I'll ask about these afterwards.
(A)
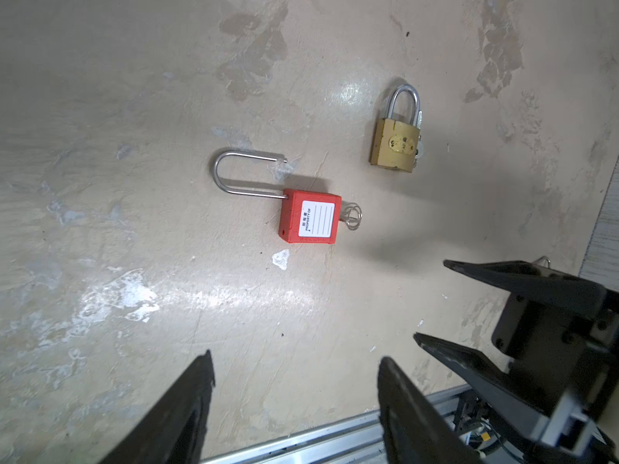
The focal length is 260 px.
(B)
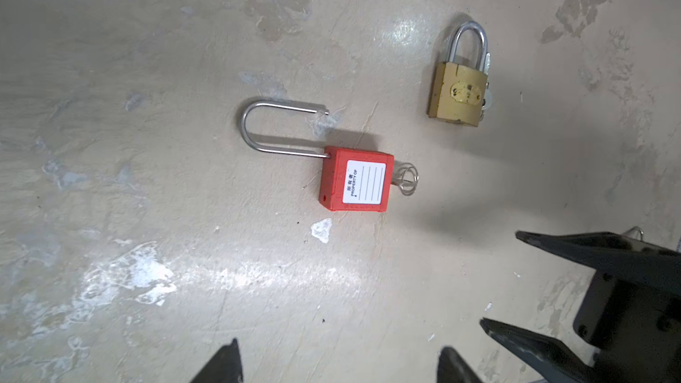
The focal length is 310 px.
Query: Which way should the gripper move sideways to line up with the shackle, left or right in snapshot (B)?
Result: right
